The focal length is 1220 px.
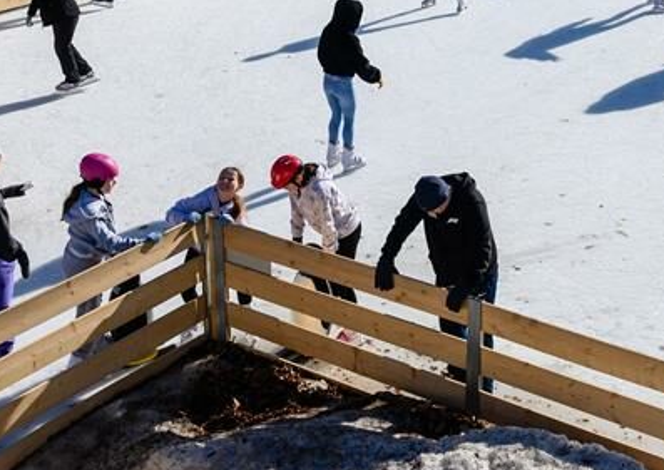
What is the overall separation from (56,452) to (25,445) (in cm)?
15

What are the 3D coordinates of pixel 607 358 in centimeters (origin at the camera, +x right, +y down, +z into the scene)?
(134, 60, 588)

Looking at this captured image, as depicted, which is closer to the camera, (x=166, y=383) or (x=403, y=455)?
(x=403, y=455)

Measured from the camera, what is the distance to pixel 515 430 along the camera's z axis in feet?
18.7

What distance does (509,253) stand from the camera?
28.5 feet

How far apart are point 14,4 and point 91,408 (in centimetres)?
873

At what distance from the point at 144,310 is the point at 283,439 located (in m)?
1.33

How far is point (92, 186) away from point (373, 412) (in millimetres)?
2007

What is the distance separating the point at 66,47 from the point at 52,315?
5.68m

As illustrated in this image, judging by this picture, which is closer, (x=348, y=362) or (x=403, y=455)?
(x=403, y=455)

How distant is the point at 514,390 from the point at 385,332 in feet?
3.26

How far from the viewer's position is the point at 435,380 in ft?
21.7

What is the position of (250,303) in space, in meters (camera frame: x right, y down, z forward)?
(-0.49, 0.40, 7.52)

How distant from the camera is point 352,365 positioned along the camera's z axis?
6926mm

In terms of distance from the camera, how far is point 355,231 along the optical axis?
296 inches

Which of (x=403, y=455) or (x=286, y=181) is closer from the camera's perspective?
(x=403, y=455)

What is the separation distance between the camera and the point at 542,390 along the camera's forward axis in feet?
20.2

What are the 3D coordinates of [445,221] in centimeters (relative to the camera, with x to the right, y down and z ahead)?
(61, -7, 652)

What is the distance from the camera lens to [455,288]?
6.45 m

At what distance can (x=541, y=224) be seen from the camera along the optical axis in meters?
9.08

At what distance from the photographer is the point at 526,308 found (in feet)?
26.1
